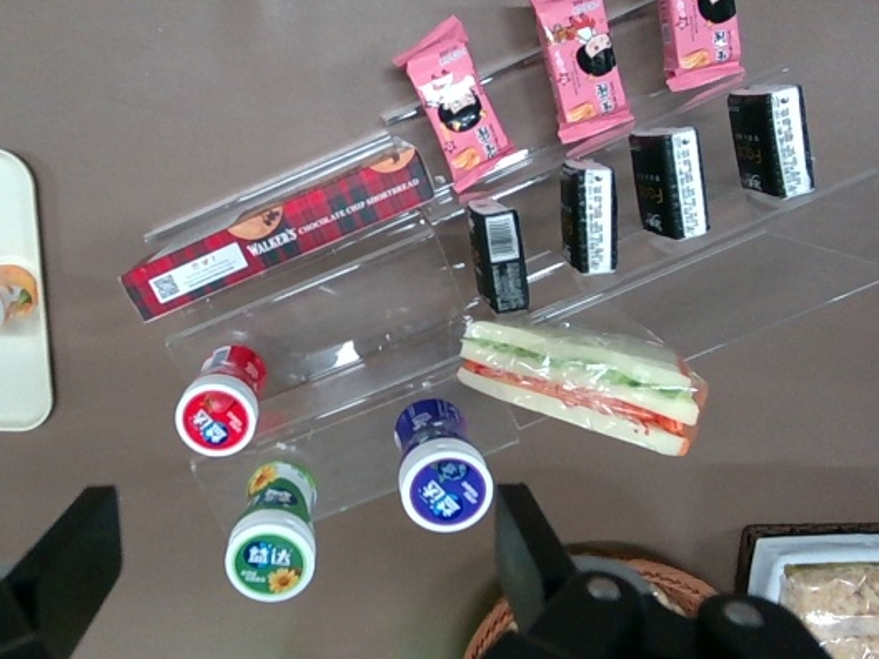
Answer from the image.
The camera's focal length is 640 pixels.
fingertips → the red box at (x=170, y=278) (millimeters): 347
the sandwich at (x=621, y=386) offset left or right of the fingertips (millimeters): right by 162
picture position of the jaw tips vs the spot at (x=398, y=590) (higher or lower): higher
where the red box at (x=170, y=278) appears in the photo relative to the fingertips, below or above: above
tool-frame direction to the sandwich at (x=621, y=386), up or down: down
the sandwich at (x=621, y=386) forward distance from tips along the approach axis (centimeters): 20.8
